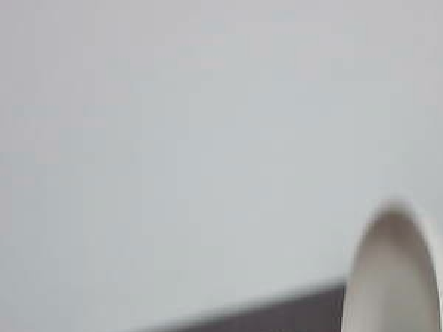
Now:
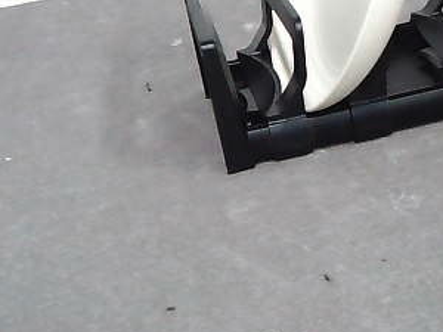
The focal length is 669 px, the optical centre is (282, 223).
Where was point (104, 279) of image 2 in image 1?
out of view
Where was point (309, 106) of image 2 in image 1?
out of view
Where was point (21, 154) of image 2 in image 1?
out of view
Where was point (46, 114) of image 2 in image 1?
out of view
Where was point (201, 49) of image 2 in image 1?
out of view
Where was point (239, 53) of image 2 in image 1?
out of view
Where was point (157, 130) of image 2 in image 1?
out of view
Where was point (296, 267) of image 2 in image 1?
out of view
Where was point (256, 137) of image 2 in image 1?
out of view
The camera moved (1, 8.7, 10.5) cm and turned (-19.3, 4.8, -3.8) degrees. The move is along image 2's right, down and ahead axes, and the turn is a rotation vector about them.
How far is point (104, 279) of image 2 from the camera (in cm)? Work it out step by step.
Same point in image 1: out of view, so can't triangulate
Estimated depth ≈ 32.9 cm
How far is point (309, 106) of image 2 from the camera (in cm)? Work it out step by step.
Same point in image 1: out of view, so can't triangulate
Estimated depth ≈ 38.7 cm
